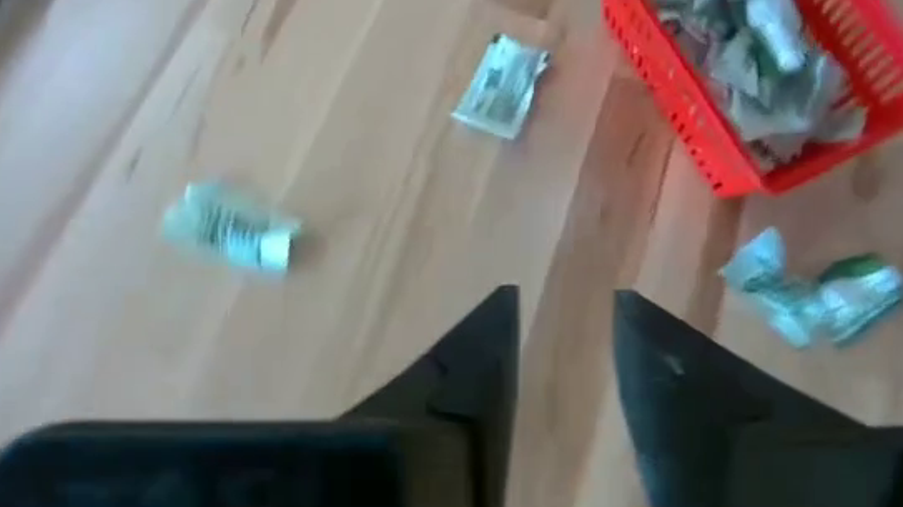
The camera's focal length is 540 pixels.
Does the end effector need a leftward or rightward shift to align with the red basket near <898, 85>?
right

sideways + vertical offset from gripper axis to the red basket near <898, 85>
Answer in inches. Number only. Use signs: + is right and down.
7.0, -1.2

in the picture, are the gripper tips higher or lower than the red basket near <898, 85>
lower

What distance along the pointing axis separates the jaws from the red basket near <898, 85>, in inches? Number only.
7.1

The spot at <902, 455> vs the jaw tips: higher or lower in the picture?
lower

